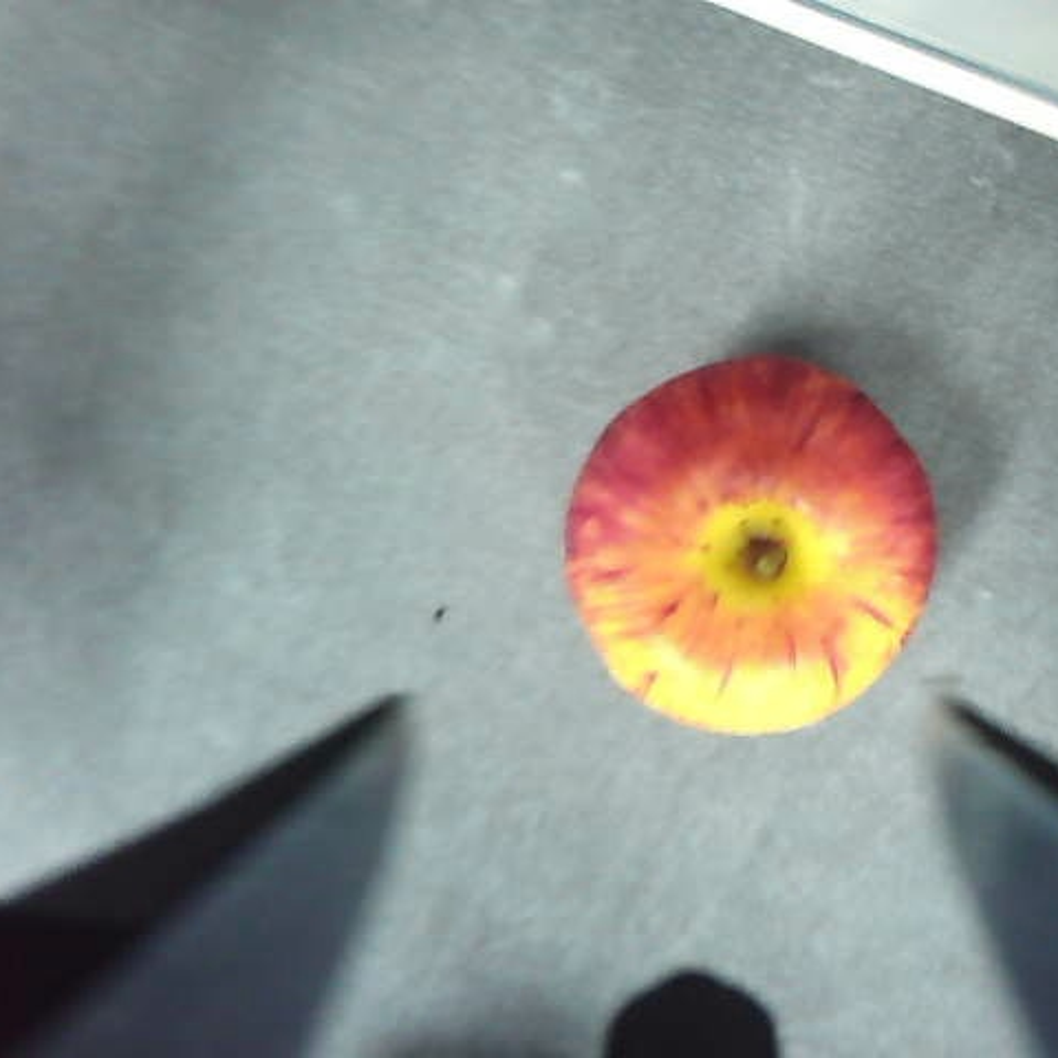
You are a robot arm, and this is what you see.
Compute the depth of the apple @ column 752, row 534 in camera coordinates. approx. 17.7 centimetres
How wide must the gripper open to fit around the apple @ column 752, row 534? approx. 6.9 centimetres
